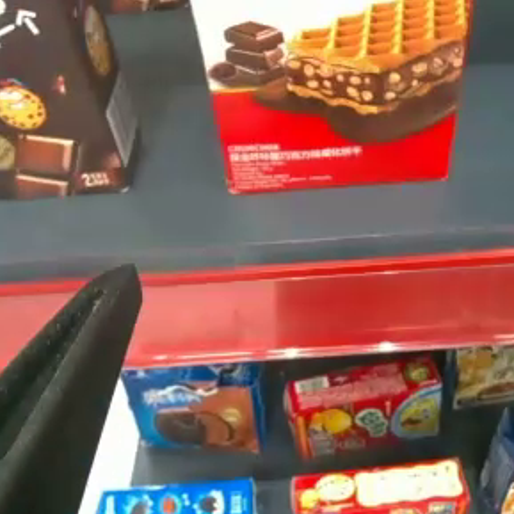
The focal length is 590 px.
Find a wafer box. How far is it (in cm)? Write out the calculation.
Position in the image: (333, 68)
Endpoints: (212, 95), (457, 95)
Span in pixels = 457 − 212 = 245 px
Physical span ≈ 9.7 cm
Depth = focal length × physical span / span in pixels = 590 × 9.7 / 245 = 23.4 cm
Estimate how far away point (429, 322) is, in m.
0.233
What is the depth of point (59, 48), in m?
0.203
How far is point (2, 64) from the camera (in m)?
0.207
